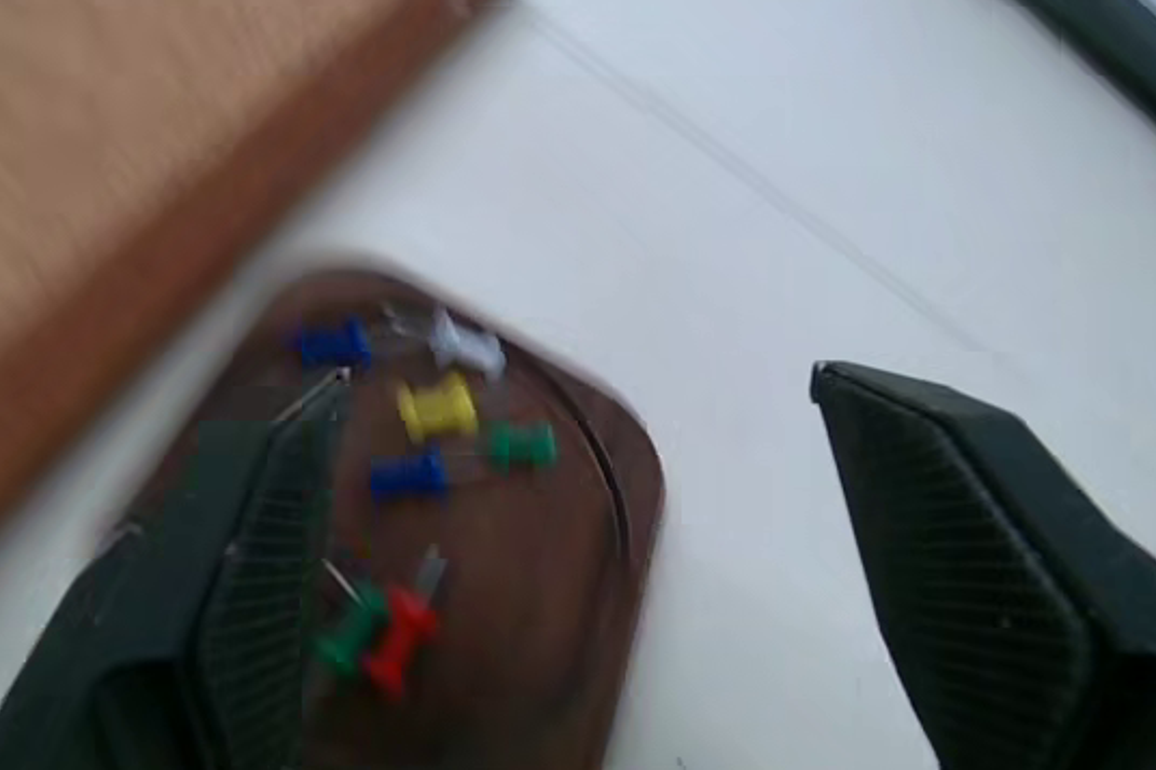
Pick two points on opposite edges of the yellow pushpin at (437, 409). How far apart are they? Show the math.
Actual size ≈ 1.5 cm
Opposite edges: (402, 417), (473, 402)
Apparent size = √((473 − 402)² + (417 − 402)²) = 73 px
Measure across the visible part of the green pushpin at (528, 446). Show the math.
Actual size ≈ 1.5 cm
Opposite edges: (486, 446), (555, 446)
Apparent size = 555 − 486 = 69 px
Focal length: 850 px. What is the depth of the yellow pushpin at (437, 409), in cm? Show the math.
Distance = focal length × actual size ÷ apparent size = 850 × 1.5 ÷ 73 = 17.5 cm
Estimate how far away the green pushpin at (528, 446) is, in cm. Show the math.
Distance = focal length × actual size ÷ apparent size = 850 × 1.5 ÷ 69 = 18.5 cm
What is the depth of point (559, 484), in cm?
17.7
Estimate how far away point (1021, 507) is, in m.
0.066
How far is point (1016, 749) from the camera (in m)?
0.065
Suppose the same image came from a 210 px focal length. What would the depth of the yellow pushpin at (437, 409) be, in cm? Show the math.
Distance = focal length × actual size ÷ apparent size = 210 × 1.5 ÷ 73 = 4.3 cm
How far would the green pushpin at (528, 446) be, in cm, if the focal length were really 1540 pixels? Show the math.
Distance = focal length × actual size ÷ apparent size = 1540 × 1.5 ÷ 69 = 33.5 cm
